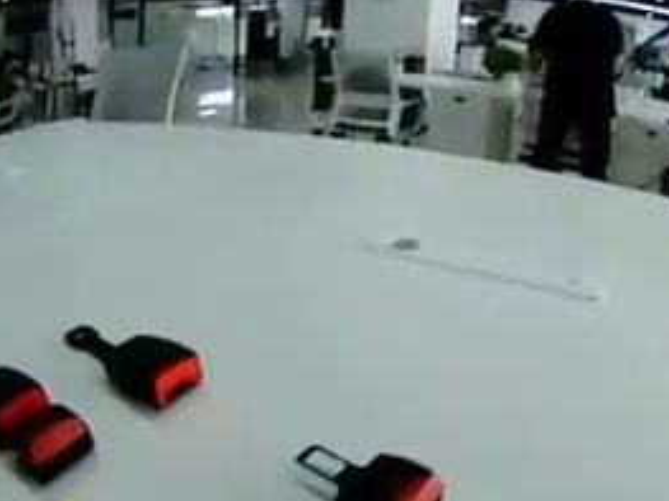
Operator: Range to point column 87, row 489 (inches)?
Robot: Somewhere near 11.5 inches.
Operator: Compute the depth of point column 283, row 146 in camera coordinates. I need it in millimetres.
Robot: Depth: 1246 millimetres.
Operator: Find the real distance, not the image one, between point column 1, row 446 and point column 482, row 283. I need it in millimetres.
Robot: approx 500 millimetres
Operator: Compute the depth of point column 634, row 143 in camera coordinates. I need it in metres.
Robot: Point column 634, row 143 sits about 2.633 metres away.
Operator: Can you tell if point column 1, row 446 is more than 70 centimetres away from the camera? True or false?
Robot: False
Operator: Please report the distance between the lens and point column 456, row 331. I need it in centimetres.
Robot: 49.1 centimetres, roughly.
